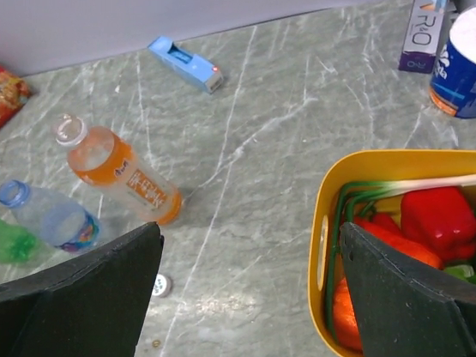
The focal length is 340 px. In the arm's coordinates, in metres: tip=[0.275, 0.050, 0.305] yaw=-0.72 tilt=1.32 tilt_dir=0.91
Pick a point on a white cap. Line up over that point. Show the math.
White cap: at (70, 130)
Where the gripper would land: (311, 307)
Error right in the picture ~ -0.203 m
Error up in the picture ~ 0.142 m
Picture right, in the arm's axes = (cos(yaw), sin(yaw)) = (cos(-0.72), sin(-0.72)) = (0.752, -0.659)
Picture up, in the arm's axes = (-sin(yaw), cos(yaw)) = (0.659, 0.752)
Move = error right * picture right + error up * picture up = -0.203 * (0.752, -0.659) + 0.142 * (0.659, 0.752) = (-0.059, 0.241) m
Goal = tip + move = (0.275, 0.050) + (-0.059, 0.241) = (0.216, 0.291) m
Length of the move = sqrt((-0.059)**2 + 0.241**2) = 0.248 m
Lined up before moving (within 0.02 m)? 0.248 >= 0.02, so no
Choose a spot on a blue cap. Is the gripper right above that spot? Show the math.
Blue cap: at (13, 193)
Where the gripper would land: (311, 307)
Error right in the picture ~ -0.311 m
Error up in the picture ~ 0.108 m
Picture right, in the arm's axes = (cos(yaw), sin(yaw)) = (cos(-0.72), sin(-0.72)) = (0.752, -0.659)
Picture up, in the arm's axes = (-sin(yaw), cos(yaw)) = (0.659, 0.752)
Move = error right * picture right + error up * picture up = -0.311 * (0.752, -0.659) + 0.108 * (0.659, 0.752) = (-0.163, 0.286) m
Goal = tip + move = (0.275, 0.050) + (-0.163, 0.286) = (0.112, 0.336) m
Length of the move = sqrt((-0.163)**2 + 0.286**2) = 0.329 m
Lined up (within 0.02 m)? 0.329 >= 0.02, so no
